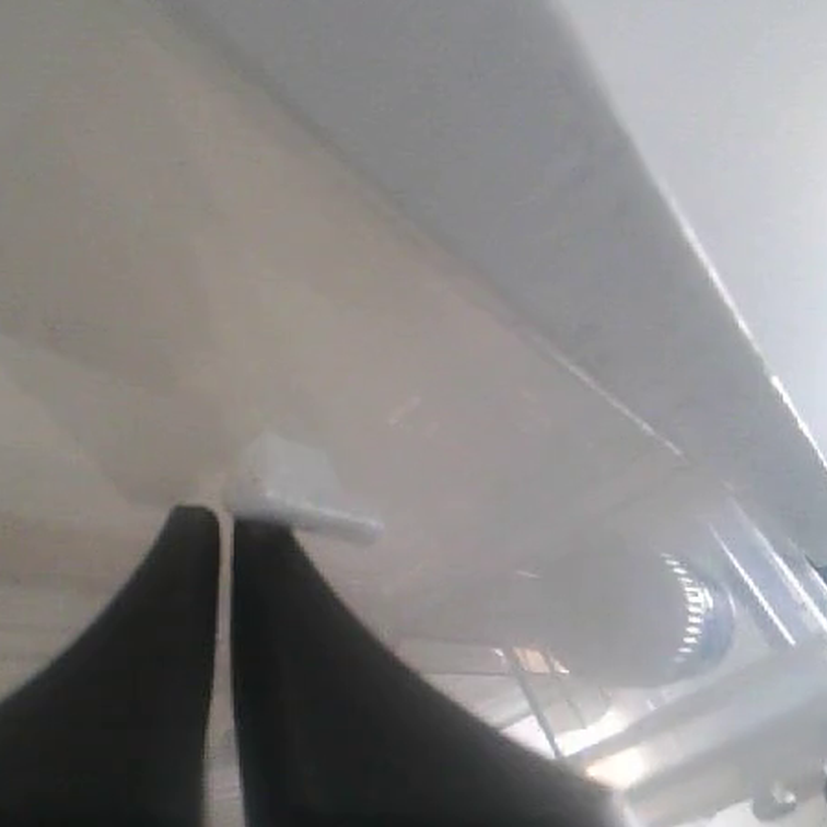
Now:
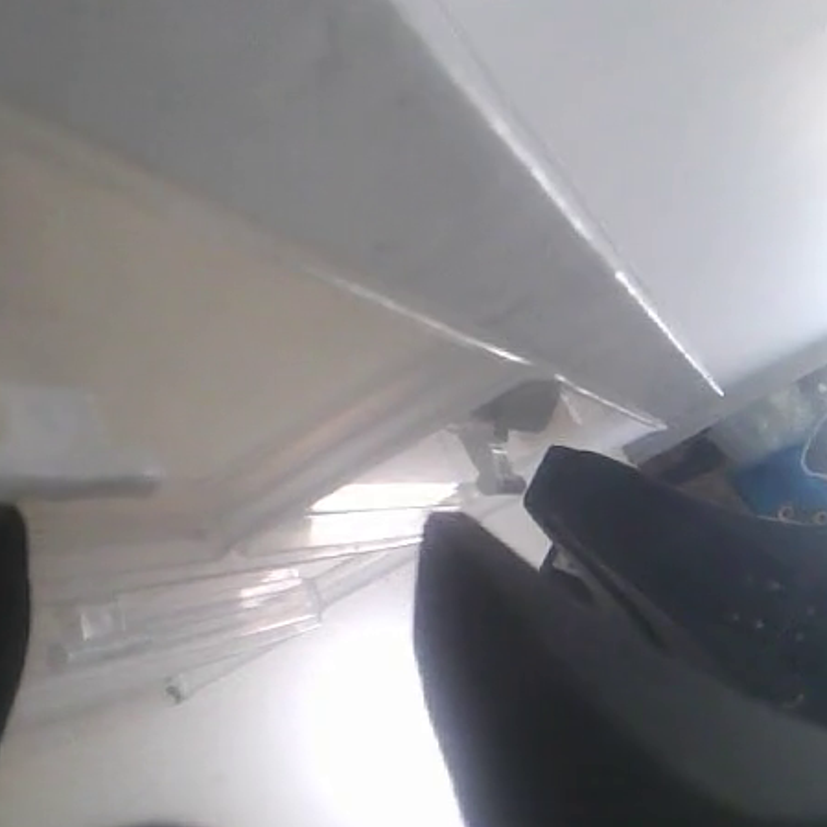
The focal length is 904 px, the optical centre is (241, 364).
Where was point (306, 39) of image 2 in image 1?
[618, 230]
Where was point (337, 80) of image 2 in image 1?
[625, 249]
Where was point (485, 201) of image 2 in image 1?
[684, 316]
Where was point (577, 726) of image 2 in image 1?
on the gripper
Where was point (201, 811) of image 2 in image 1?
out of view
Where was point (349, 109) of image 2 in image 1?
[624, 264]
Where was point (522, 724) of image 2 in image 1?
on the gripper
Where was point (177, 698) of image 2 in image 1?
hidden
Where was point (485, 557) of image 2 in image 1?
on the gripper
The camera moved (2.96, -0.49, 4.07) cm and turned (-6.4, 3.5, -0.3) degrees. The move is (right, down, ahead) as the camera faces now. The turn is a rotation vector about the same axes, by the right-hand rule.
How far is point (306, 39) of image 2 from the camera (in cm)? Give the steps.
Match in image 1: (618, 230)
Lens distortion: small
Without the rotation = (618, 230) rotated by (6.4, -3.5, 0.3) degrees = (563, 131)
Disparity in x = 563 - 306 = 257 px
Pixels from centre = 563 - 241 = 322 px
Depth = (focal length * move right - pixels from centre * move ahead) / disparity = (904 * 2.96 - 322 * 4.07) / 257 = (2675.84 - 1310.54) / 257 = 1365.3 / 257 = 5.3 cm
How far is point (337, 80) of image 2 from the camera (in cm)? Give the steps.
Match in image 1: (625, 249)
Lens distortion: small
Without the rotation = (625, 249) rotated by (6.4, -3.5, 0.3) degrees = (569, 150)
Disparity in x = 569 - 337 = 232 px
Pixels from centre = 569 - 241 = 328 px
Depth = (focal length * move right - pixels from centre * move ahead) / disparity = (904 * 2.96 - 328 * 4.07) / 232 = (2675.84 - 1334.96) / 232 = 1340.88 / 232 = 5.8 cm
